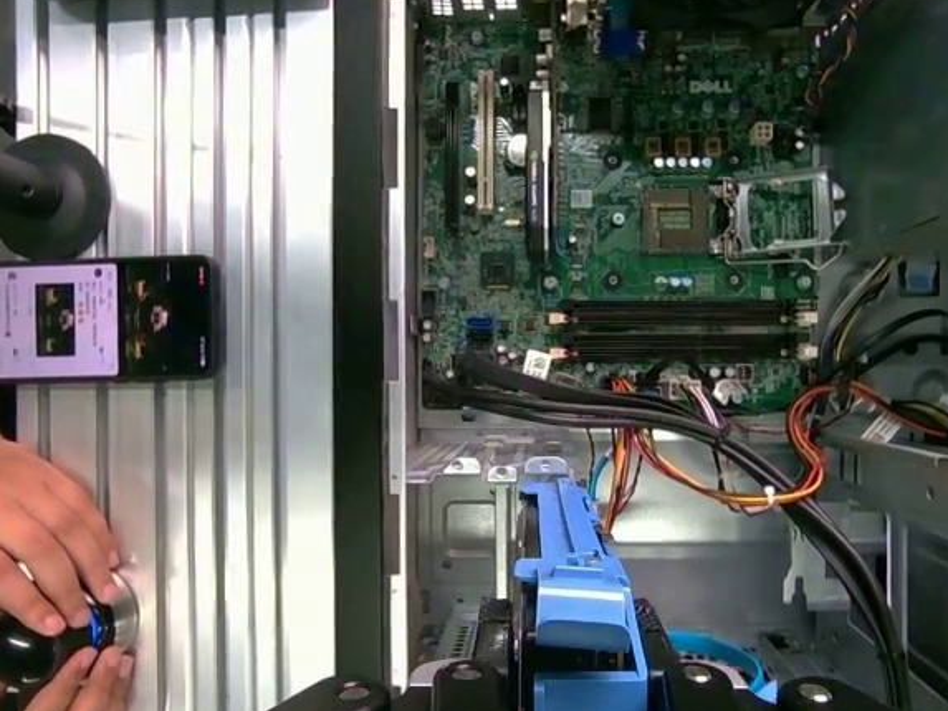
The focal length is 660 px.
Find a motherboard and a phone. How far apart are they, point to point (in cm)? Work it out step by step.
Motherboard: pixel (619, 220), depth: about 40.3 cm
Phone: pixel (126, 319), depth: about 41.6 cm
Gap in the image plane: about 32.0 cm
Depth gap = 41.6 - 40.3 = 1.3 cm
Distance = sqrt(gap in the image plane^2 + depth gap^2) = sqrt(32.0^2 + 1.3^2) = 32.0 cm
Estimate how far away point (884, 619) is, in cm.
28.9
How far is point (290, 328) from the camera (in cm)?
42.6
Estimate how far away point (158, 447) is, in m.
0.431
